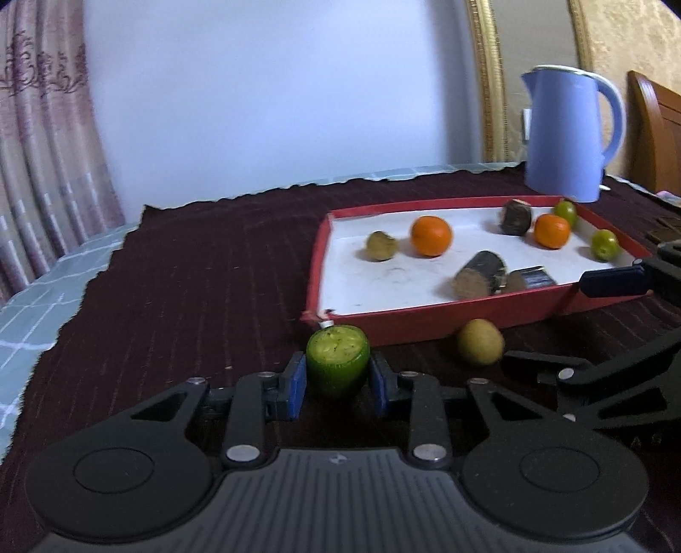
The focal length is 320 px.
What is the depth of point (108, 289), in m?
0.342
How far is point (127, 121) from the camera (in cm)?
78.5
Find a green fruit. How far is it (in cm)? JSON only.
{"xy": [337, 362], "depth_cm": 14.0}
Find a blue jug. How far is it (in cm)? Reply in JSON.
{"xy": [568, 132], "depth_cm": 37.1}
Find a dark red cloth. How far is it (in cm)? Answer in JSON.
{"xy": [192, 277], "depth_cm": 34.0}
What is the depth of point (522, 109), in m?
0.662
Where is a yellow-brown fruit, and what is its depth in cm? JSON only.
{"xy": [480, 341], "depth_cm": 17.3}
